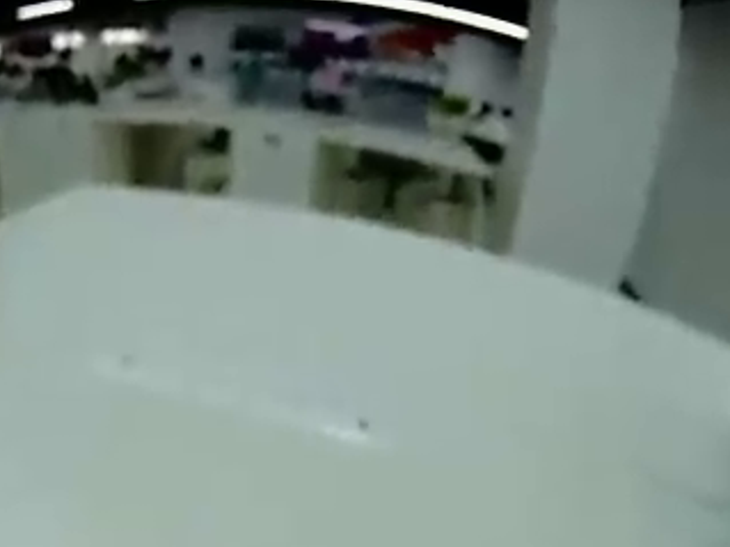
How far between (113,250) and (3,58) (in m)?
4.527

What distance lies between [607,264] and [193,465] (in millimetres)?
2765

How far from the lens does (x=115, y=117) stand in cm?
236.0

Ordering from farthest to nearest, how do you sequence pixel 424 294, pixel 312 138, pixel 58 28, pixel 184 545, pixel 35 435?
pixel 58 28, pixel 312 138, pixel 424 294, pixel 35 435, pixel 184 545

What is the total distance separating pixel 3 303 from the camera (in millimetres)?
467

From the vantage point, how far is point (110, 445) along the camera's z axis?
0.317 meters

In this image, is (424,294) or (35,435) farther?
(424,294)

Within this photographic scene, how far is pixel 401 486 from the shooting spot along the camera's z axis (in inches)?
13.70

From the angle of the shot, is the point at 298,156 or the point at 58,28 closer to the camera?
the point at 298,156

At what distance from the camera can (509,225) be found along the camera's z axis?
2690mm

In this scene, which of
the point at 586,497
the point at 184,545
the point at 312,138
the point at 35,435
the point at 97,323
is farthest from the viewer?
the point at 312,138

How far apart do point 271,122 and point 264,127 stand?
0.158ft

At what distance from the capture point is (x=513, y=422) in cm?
45.7

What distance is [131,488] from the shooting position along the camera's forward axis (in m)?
0.285

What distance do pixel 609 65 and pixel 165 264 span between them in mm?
2520

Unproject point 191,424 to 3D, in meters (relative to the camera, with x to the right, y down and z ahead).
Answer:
(-0.140, 0.121, 0.360)

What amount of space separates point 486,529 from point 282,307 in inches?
13.78

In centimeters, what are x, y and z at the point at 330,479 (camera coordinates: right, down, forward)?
(-2.2, 15.3, 33.9)

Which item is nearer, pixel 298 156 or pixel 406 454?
pixel 406 454

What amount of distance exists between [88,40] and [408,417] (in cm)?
493.7

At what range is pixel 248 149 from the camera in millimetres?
2251

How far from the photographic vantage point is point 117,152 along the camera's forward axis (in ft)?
8.186

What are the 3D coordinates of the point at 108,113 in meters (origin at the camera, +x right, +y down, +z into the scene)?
(-1.329, -0.954, 2.311)
